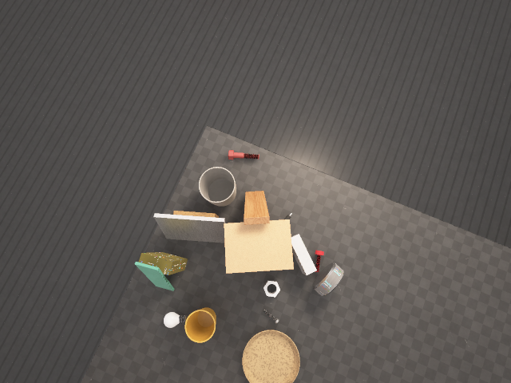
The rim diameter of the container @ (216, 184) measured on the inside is 9 centimetres.
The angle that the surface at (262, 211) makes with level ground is 67 degrees.
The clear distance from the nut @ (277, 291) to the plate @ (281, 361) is 8 centimetres.
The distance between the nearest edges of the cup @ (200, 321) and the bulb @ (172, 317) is 2 centimetres.
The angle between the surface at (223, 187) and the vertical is 90 degrees.
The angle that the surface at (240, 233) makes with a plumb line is 90 degrees.
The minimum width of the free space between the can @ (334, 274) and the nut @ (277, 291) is 8 centimetres.
